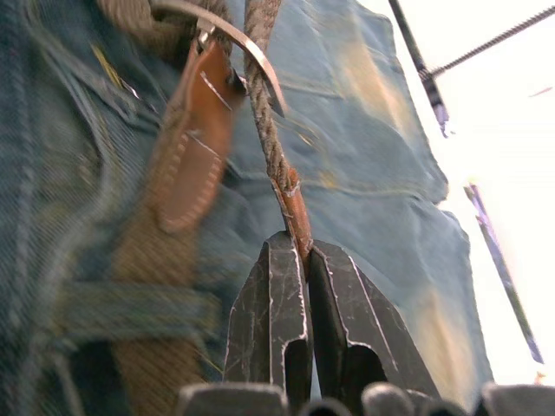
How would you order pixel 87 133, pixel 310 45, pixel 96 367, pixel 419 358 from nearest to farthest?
pixel 419 358 < pixel 96 367 < pixel 87 133 < pixel 310 45

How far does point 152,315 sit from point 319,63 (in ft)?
0.816

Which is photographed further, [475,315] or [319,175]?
[475,315]

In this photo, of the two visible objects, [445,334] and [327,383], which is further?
[445,334]

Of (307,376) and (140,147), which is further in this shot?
(140,147)

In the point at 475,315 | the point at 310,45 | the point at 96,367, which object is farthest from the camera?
the point at 475,315

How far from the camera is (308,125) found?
239 millimetres

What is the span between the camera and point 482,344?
0.381 meters

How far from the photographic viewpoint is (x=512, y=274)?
673 millimetres

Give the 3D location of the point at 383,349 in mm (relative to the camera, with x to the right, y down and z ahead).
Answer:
(18, 24, 60)

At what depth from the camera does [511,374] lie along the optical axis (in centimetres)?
44.3

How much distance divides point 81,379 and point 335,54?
0.313 metres

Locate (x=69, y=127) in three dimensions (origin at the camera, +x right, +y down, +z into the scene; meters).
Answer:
(-0.071, -0.029, 0.115)

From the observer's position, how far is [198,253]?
131mm

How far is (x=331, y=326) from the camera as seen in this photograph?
6.6 centimetres

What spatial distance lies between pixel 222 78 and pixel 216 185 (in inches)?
1.93

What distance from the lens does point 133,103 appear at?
0.436 feet

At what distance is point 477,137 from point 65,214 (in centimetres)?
45.1

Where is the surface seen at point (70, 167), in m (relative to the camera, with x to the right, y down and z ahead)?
(-0.069, -0.015, 0.112)

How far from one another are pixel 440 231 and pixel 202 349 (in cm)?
29.1

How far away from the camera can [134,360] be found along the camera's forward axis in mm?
103

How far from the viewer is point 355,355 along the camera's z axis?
0.061m

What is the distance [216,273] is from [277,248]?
0.198 feet
